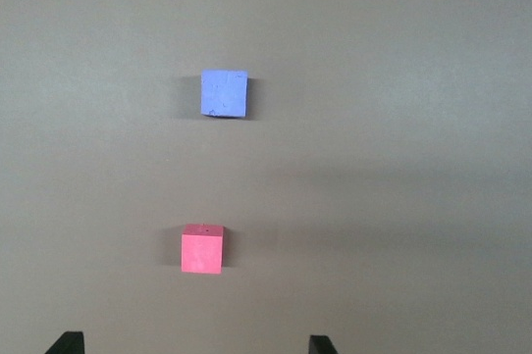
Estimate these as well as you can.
- To land on the purple block located at (223, 86), should the pinkish-red block located at (201, 240) move up or down on screen?
a: down
b: up
- b
- Is the pinkish-red block located at (201, 240) narrow enough for the jaws at an opening of 10 centimeters?
a: No
b: Yes
- b
- Does the purple block located at (223, 86) span less than 10 centimeters in width?
a: Yes
b: No
- a
